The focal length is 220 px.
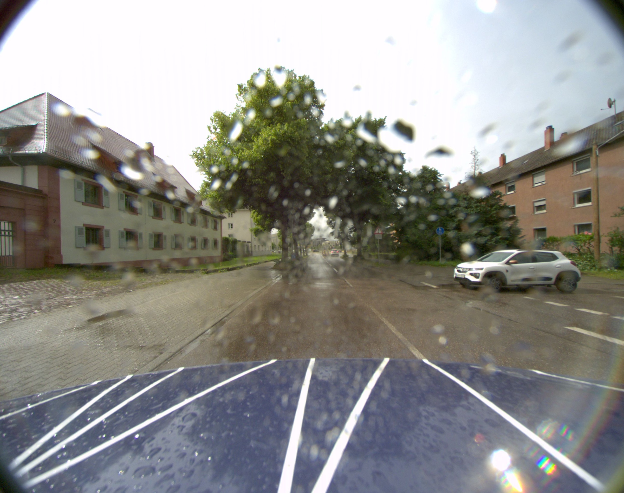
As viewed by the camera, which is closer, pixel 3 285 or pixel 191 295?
pixel 191 295

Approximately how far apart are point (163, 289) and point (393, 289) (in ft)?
30.1

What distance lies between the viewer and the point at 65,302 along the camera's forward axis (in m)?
6.46

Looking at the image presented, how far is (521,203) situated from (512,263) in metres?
22.8

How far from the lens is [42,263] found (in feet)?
40.7

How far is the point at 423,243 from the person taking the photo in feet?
64.1

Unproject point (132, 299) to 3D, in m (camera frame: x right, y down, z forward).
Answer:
(-5.72, 1.61, 6.94)

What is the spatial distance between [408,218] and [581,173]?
14.8 m

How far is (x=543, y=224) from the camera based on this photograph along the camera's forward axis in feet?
69.8

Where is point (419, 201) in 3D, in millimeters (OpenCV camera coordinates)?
(13654, -6151, 28280)

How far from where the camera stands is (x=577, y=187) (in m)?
18.4

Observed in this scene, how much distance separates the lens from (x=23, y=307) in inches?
227

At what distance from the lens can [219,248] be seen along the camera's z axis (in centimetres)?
3433

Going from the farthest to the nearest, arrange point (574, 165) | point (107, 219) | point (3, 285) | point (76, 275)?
1. point (574, 165)
2. point (107, 219)
3. point (76, 275)
4. point (3, 285)

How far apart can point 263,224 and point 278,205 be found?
6.61 m

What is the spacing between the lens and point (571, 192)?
18.9 meters

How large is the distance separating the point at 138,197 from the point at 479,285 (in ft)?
80.3

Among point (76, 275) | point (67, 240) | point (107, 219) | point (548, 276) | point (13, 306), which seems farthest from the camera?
point (107, 219)

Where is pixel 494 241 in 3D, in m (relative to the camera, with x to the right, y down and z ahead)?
(13.72, -0.56, 16.56)

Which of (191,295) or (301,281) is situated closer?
(191,295)

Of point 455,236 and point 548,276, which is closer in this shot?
point 548,276

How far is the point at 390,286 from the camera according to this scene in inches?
369

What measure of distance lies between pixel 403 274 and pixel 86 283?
15.8 m
